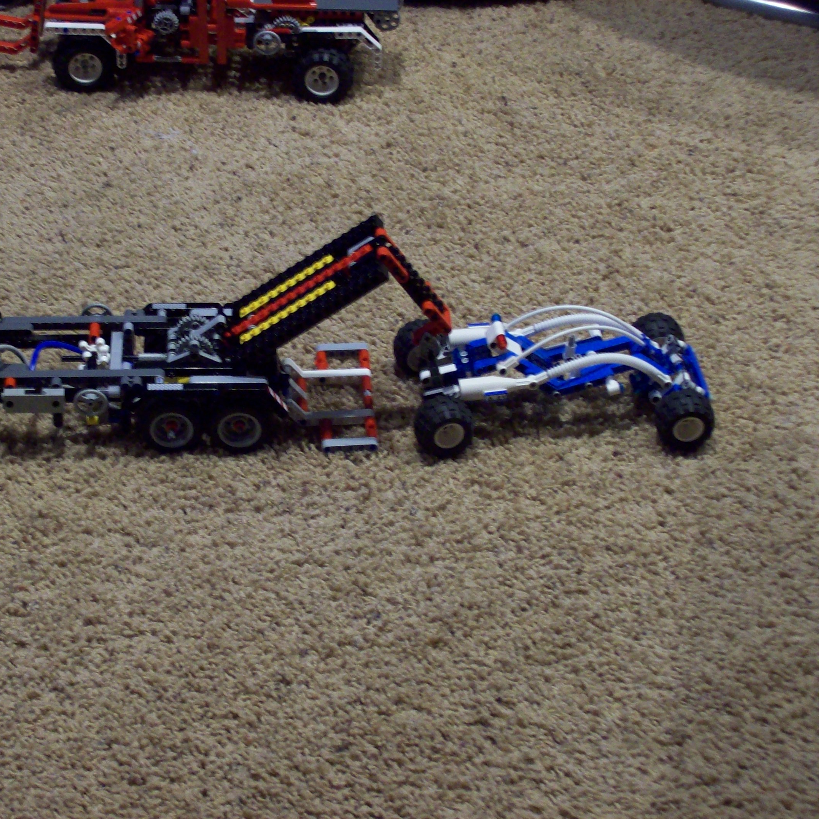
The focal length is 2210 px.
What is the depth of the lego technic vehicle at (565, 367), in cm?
158.6
